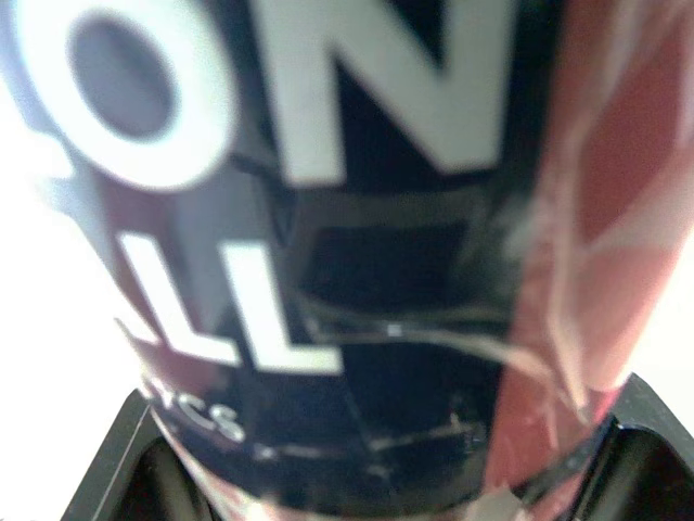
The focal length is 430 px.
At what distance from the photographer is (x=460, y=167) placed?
0.128ft

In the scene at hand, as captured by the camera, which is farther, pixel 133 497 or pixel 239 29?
pixel 133 497

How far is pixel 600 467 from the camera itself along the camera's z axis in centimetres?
6.3

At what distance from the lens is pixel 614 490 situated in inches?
2.51

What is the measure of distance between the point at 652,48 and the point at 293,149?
3.4 centimetres

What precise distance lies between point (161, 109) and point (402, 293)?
29 mm

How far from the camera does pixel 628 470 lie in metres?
0.062

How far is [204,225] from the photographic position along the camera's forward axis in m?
0.043

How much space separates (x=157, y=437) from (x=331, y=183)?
0.155 feet

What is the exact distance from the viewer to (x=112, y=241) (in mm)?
48

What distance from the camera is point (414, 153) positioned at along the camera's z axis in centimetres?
3.8

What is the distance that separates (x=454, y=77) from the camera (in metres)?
0.036

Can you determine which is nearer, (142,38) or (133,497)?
(142,38)

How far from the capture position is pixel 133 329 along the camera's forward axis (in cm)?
5.4

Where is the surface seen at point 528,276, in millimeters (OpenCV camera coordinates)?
(19, 2, 46)

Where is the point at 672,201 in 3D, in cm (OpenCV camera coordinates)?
(3.8, -0.7, 4.9)

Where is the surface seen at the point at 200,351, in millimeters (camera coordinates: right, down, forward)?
(-18, 11, 51)

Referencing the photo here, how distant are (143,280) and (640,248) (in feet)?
0.193

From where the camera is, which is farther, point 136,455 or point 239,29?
point 136,455

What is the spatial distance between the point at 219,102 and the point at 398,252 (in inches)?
0.85
